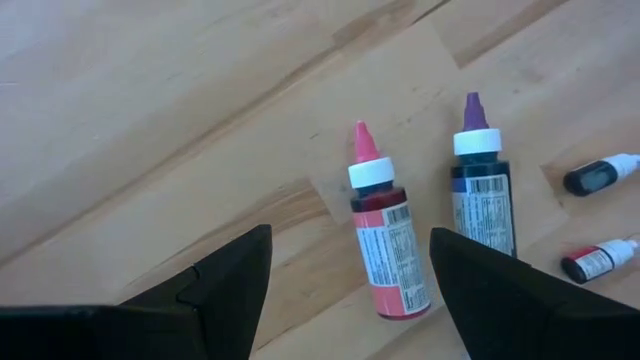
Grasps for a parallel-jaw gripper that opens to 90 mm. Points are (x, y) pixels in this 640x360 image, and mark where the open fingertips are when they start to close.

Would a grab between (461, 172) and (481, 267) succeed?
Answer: No

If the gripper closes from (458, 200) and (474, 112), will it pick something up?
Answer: No

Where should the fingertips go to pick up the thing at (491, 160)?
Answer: [[416, 168], [516, 156]]

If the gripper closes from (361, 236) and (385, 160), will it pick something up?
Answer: No

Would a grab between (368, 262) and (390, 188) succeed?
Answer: No

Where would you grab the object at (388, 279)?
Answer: [[335, 226], [417, 205]]

